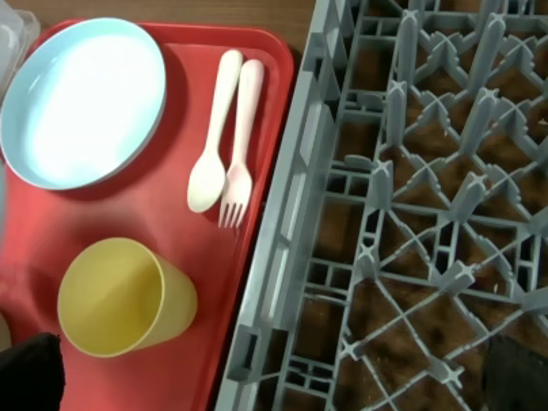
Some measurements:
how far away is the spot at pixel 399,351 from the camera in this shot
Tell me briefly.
The depth of the spot at pixel 399,351 is 11.9 in.

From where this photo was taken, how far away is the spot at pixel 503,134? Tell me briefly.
Along the camera's viewing axis, the spot at pixel 503,134 is 12.9 in out.

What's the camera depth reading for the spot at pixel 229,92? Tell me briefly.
In camera coordinates, the spot at pixel 229,92 has a depth of 15.5 in.

